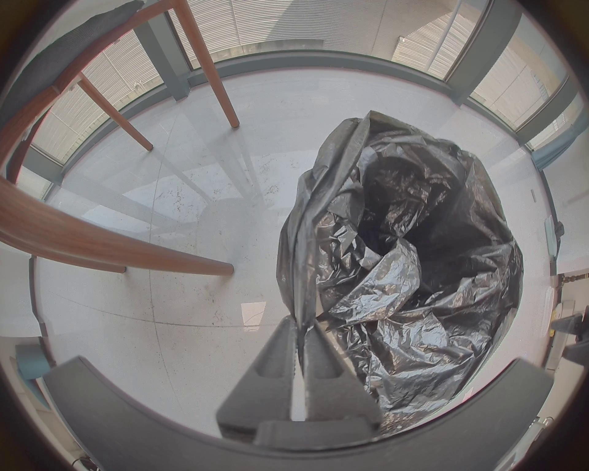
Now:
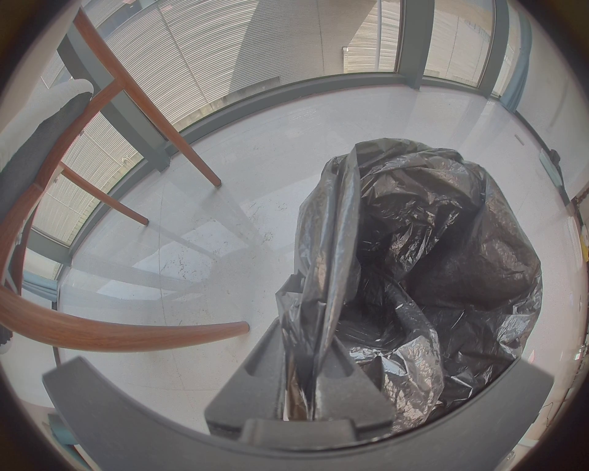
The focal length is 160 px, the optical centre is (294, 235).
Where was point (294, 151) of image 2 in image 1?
[320, 117]
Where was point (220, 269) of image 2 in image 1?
[218, 209]
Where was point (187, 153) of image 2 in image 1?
[215, 86]
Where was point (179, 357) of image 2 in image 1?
[156, 289]
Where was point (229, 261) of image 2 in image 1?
[229, 203]
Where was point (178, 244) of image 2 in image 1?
[179, 176]
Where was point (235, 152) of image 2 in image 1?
[260, 100]
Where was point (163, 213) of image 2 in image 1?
[169, 143]
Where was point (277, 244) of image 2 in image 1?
[280, 199]
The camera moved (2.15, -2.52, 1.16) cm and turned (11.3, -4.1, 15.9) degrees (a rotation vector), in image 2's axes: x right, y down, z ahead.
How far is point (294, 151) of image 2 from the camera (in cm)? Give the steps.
In image 1: (320, 117)
Lens distortion: too large to triangulate
Depth ~ 49.1 cm
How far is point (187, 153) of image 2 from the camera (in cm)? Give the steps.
In image 1: (215, 86)
Lens distortion: too large to triangulate
Depth ~ 33.3 cm
